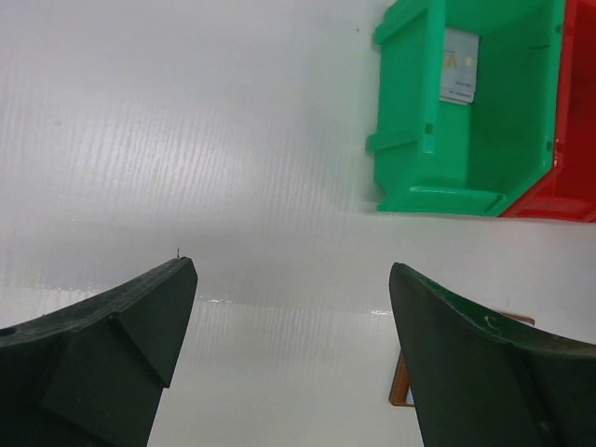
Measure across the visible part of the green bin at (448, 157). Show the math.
Physical span ~ 13.1 cm
Edges: (379, 101), (554, 109)
Span in the image = sqrt((554 - 379)**2 + (109 - 101)**2) = 175 px
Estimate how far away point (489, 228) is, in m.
0.360
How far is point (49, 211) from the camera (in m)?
0.237
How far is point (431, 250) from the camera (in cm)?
33.8
